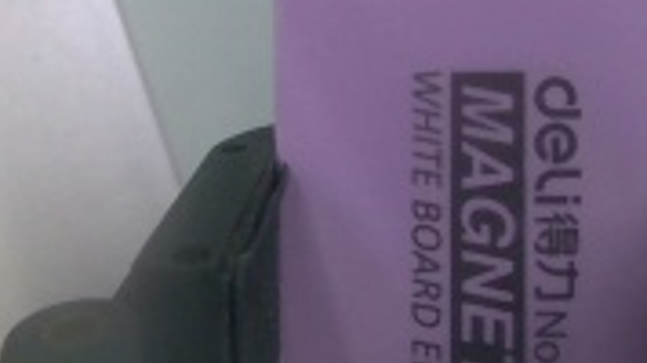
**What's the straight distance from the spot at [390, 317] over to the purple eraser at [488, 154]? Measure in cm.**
1.9

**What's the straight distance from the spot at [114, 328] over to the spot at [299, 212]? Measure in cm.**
2.3

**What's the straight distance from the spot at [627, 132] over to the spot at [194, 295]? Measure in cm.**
4.3

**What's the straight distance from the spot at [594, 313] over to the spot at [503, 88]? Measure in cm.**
2.4

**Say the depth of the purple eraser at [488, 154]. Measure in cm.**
7.7

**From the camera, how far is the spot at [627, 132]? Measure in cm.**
7.5

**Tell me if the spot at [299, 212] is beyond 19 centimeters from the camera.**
No.

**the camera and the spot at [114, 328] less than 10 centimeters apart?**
Yes.

